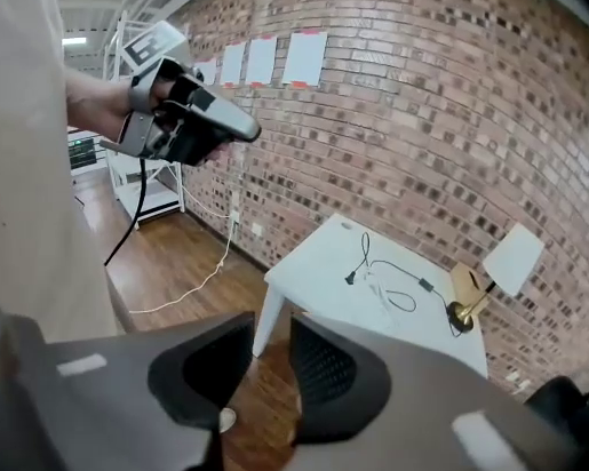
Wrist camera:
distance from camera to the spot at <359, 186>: 32.0 in
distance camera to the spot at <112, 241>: 46.5 in
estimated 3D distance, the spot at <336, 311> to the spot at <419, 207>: 24.6 in
